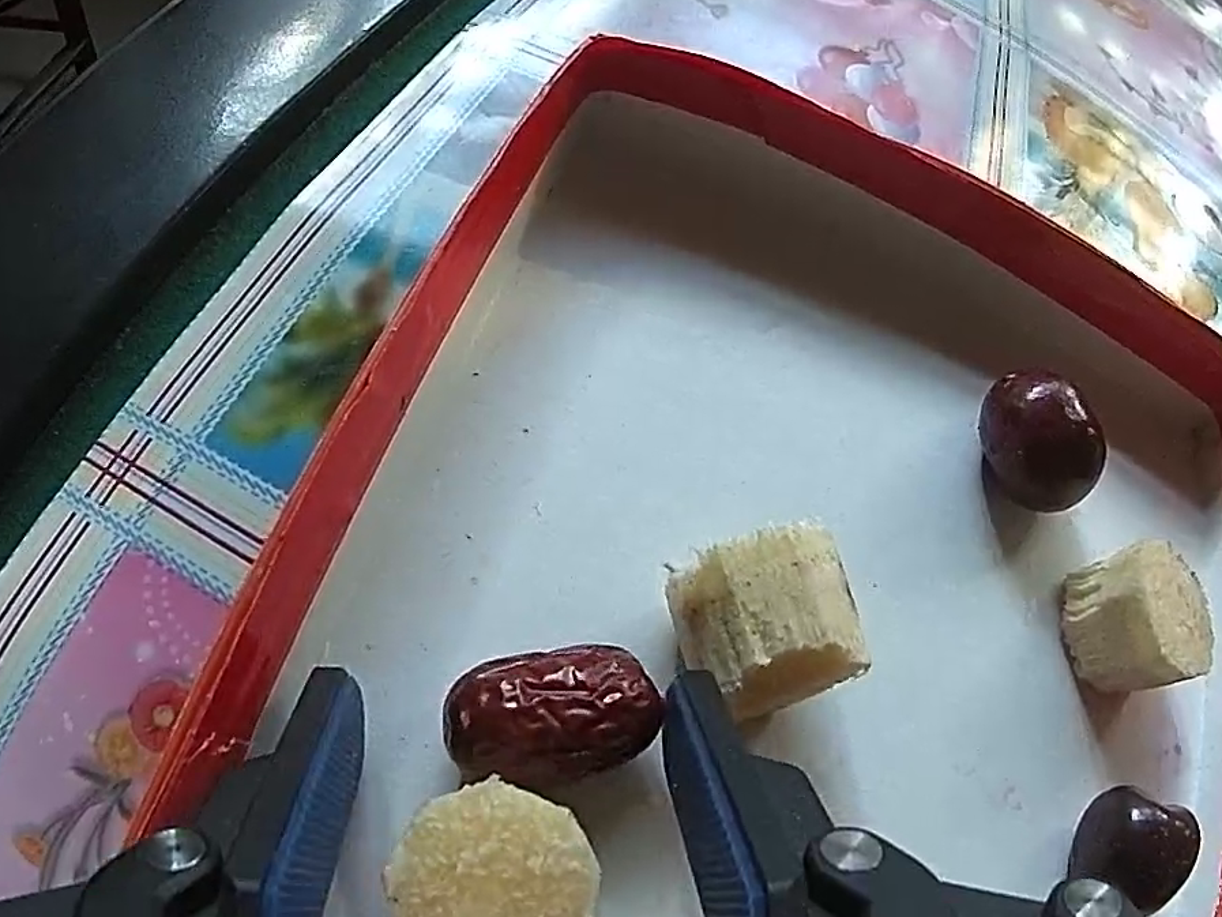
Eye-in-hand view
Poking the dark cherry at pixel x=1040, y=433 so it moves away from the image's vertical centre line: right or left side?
left

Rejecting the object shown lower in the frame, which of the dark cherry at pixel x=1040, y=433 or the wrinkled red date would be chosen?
the dark cherry

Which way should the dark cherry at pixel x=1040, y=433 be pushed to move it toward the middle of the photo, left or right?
left

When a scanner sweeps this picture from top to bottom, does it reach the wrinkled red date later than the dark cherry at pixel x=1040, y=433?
yes

